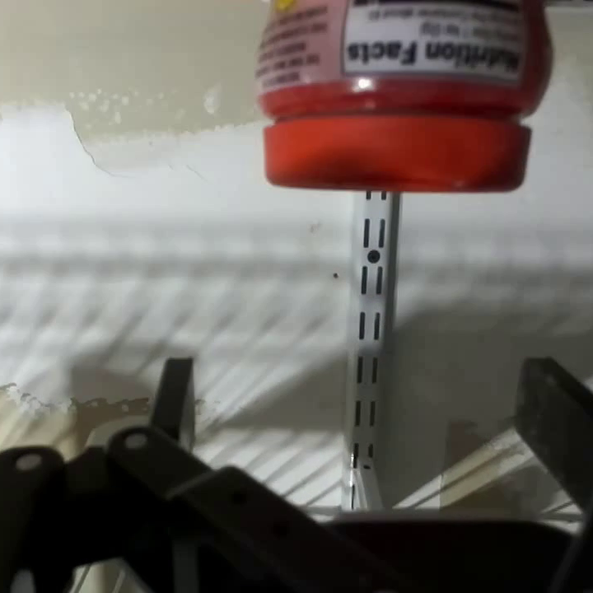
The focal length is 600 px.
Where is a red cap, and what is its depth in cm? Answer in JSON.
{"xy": [396, 153], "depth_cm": 12.5}
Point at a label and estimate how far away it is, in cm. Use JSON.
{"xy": [430, 37], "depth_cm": 11.7}
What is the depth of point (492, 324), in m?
0.415
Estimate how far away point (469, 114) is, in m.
0.125
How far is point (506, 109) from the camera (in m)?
0.127
